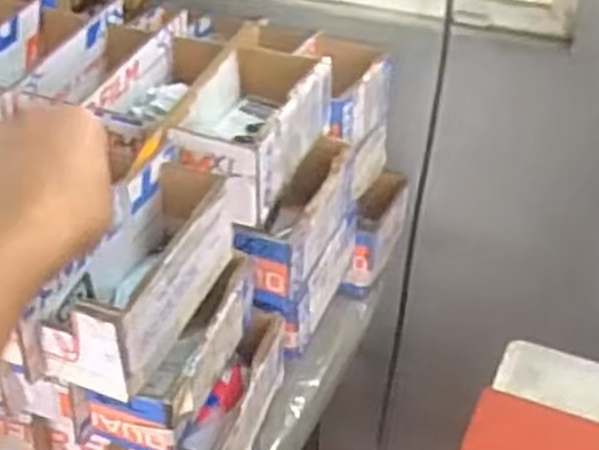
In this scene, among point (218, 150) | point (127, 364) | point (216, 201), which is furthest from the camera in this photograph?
point (218, 150)

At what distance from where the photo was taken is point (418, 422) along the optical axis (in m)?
1.043

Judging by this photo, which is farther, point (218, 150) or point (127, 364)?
point (218, 150)

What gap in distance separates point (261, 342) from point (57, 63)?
30.9cm

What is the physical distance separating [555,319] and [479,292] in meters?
0.092

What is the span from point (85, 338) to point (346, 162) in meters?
0.333

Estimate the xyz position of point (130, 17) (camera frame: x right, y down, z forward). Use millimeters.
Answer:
(-193, -237, 959)

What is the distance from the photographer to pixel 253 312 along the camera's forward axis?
0.690 m

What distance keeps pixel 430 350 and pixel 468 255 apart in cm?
12.7

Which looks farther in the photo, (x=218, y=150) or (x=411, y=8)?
(x=411, y=8)

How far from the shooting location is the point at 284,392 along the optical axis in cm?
83.9

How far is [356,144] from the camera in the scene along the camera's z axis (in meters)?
0.891

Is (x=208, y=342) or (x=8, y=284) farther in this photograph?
(x=208, y=342)

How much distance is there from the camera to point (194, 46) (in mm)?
795

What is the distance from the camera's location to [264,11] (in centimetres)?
101.5

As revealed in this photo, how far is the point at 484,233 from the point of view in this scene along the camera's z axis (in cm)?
95.6

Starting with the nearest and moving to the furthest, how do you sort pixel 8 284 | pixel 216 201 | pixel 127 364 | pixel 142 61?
pixel 8 284, pixel 127 364, pixel 216 201, pixel 142 61

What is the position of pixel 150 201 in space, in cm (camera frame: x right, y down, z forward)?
(-10.8, -1.7, 60.4)

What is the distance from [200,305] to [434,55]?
0.452 metres

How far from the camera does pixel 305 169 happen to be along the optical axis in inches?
30.52

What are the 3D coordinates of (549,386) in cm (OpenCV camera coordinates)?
(20.9, 13.5, 71.6)

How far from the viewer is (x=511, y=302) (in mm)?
987

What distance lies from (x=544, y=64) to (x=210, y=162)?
40.3cm
